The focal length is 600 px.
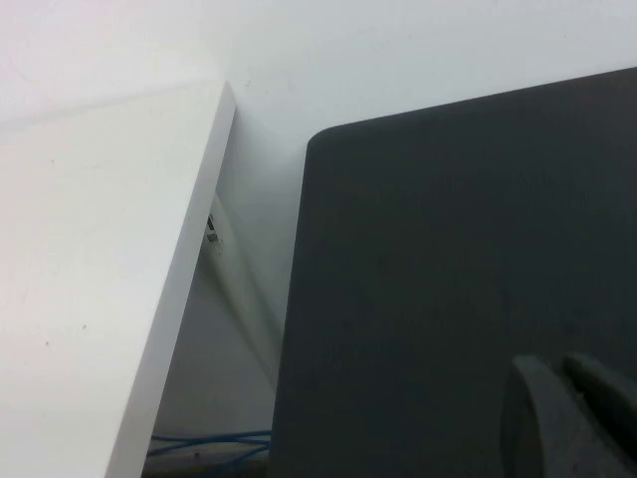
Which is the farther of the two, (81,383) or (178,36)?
(178,36)

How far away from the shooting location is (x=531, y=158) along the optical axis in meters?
0.551

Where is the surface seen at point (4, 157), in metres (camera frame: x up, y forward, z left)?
(0.100, 0.698, 0.361)

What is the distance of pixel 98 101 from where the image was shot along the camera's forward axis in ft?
2.193

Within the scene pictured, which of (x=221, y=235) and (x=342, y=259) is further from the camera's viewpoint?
(x=221, y=235)

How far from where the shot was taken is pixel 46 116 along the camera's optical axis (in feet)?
2.265

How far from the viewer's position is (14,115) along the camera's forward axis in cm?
68.5

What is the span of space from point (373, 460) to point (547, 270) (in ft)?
0.622

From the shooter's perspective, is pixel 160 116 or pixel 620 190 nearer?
pixel 620 190

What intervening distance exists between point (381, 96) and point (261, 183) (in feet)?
0.575

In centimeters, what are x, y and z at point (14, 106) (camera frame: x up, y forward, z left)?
(15.4, 67.6, 33.9)

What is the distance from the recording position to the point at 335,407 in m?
0.398

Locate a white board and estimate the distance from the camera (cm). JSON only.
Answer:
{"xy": [101, 300], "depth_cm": 49.9}

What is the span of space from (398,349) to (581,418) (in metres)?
0.336

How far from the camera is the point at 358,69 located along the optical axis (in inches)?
24.68

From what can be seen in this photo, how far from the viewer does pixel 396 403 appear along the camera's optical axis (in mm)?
390

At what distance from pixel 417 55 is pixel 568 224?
24.7cm

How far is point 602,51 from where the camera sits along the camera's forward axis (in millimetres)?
618
